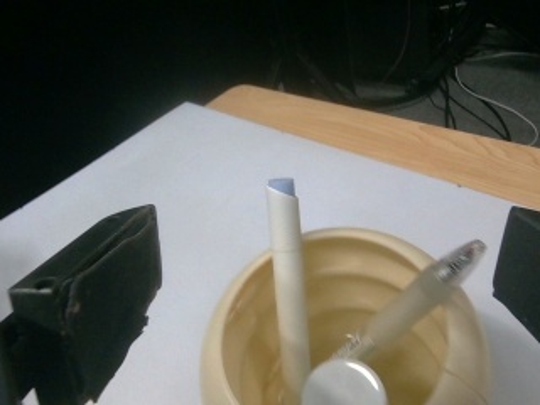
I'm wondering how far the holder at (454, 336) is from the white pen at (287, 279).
~6 cm.
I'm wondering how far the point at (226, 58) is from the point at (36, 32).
~32 cm.
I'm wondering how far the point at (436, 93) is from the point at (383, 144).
~137 cm.
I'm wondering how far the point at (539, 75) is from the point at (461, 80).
~29 cm.
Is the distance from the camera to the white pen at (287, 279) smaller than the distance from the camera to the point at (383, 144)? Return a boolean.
True
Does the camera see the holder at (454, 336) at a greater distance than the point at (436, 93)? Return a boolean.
False
